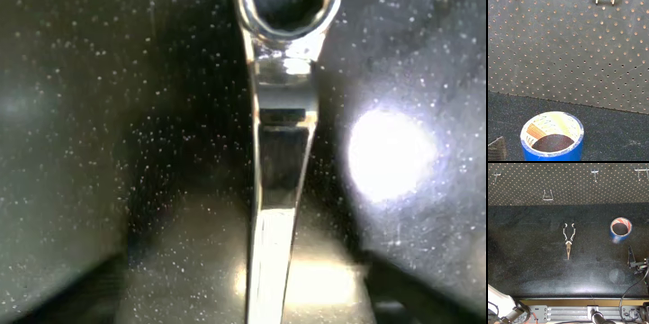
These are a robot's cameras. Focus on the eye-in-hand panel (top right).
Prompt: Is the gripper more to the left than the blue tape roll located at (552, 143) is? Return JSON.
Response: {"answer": false}

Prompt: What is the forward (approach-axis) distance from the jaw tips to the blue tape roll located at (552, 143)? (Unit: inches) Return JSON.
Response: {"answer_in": 5.0}

